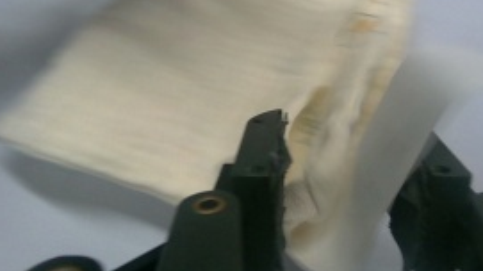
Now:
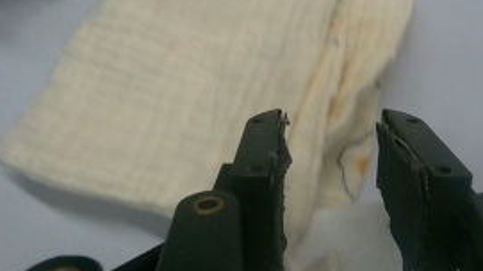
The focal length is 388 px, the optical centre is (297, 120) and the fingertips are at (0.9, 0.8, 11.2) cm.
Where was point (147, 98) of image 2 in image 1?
[155, 88]
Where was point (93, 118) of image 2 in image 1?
[100, 102]
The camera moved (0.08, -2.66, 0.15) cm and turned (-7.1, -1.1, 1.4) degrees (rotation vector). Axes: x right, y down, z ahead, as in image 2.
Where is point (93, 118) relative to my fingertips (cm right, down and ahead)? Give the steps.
Match in image 1: (100, 102)
Lens distortion: small
With the camera's turn undone = (100, 102) rotated by (7.1, 1.1, -1.4) degrees = (106, 58)
Disparity in y = 58 - 118 = -60 px
Pixels from centre = 58 - 120 = -62 px
Depth = (focal length · move down - pixels from centre · move ahead) / disparity = (388 · (-2.66) - (-62) · 0.15) / (-60) = (-1032.08 - (-9.3)) / (-60) = -1022.78 / (-60) = 17.0 cm
Right of the camera = (x - centre x) · depth / focal length = (93 - 297) · 17.0 / 388 = -8.9 cm
Down from the camera = (y - centre y) · depth / focal length = (118 - 120) · 17.0 / 388 = -0.1 cm
From the fingertips = (right, down, depth) - fingertips = (-8.9, -0.1, 17.0) - (0.9, 0.8, 11.2) = (-9.8, -0.9, 5.8) cm
Is that point where the fingertips would close? no
